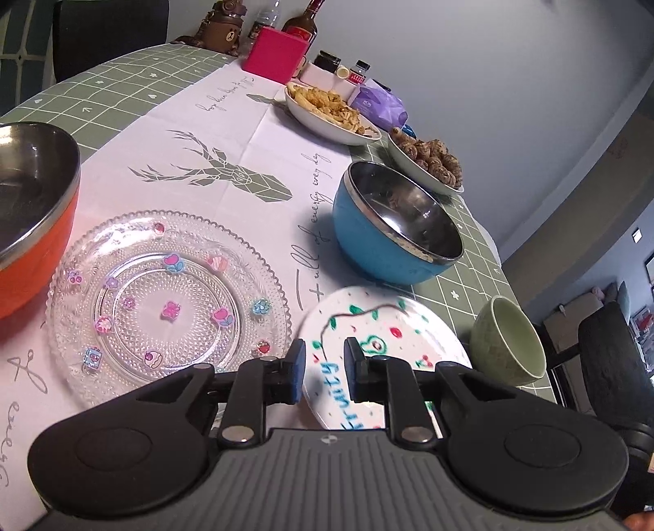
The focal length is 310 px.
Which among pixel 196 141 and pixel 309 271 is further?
pixel 196 141

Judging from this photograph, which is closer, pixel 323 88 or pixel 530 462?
pixel 530 462

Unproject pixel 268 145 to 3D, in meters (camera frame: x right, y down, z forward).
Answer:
(-0.076, -0.163, 0.361)

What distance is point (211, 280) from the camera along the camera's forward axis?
195 millimetres

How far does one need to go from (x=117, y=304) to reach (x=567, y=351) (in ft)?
3.410

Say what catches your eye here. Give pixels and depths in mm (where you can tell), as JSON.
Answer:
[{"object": "clear glass plate", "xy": [167, 302]}, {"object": "orange bowl", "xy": [29, 228]}, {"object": "blue bowl", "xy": [392, 225]}, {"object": "pink box", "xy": [276, 53], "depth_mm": 552}, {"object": "pale green bowl", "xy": [507, 339]}]

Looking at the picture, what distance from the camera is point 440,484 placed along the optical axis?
0.044 m

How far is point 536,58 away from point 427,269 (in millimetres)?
1130

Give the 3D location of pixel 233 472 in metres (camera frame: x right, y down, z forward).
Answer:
(-0.018, 0.038, 0.047)

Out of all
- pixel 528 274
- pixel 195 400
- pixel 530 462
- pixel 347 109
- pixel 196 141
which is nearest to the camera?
pixel 530 462

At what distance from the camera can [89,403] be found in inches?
4.21

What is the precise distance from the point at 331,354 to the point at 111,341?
5.32 inches

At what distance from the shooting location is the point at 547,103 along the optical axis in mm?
828

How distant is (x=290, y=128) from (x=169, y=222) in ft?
0.987

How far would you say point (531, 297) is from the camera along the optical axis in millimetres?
2088

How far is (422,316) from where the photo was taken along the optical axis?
25.9cm

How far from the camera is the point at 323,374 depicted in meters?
0.178

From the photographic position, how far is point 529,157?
1.013 m
